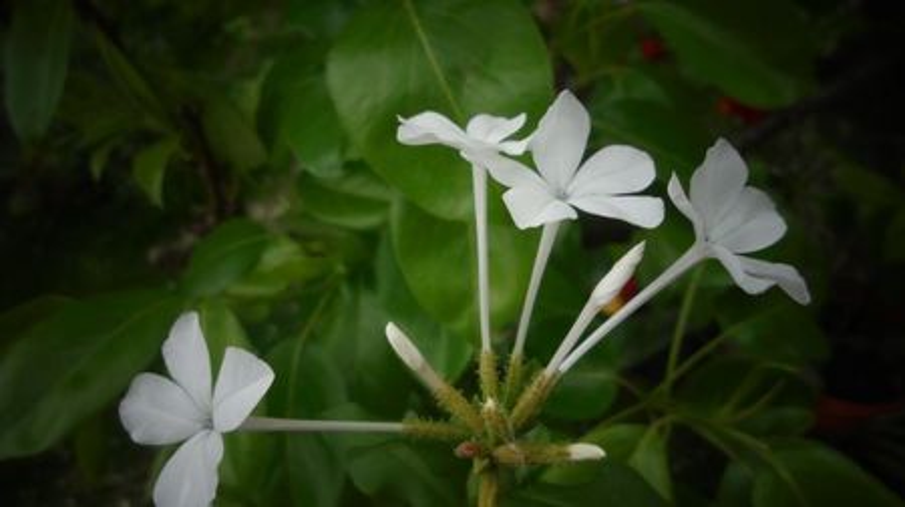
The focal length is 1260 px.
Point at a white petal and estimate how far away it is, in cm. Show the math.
Location: (562, 139)
Opposite edges: (552, 186), (570, 93)
Apparent size = √((570 − 552)² + (186 − 93)²) = 95 px
Physical size ≈ 1.2 cm
Distance from the camera = focal length × physical size / apparent size = 1260 × 1.2 / 95 = 15.9 cm
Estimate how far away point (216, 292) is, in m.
0.230
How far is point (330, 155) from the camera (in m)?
0.226
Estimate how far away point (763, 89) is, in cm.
25.2
